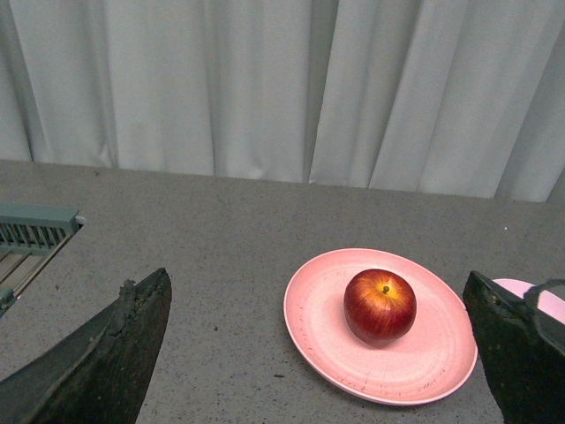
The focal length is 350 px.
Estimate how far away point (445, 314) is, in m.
0.442
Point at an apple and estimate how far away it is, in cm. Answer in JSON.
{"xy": [380, 299], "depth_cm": 37.3}
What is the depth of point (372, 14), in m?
0.559
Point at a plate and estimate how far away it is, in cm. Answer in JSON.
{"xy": [420, 368], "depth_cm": 38.4}
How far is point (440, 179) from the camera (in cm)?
72.0
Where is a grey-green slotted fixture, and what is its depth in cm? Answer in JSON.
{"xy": [33, 230], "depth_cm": 58.5}
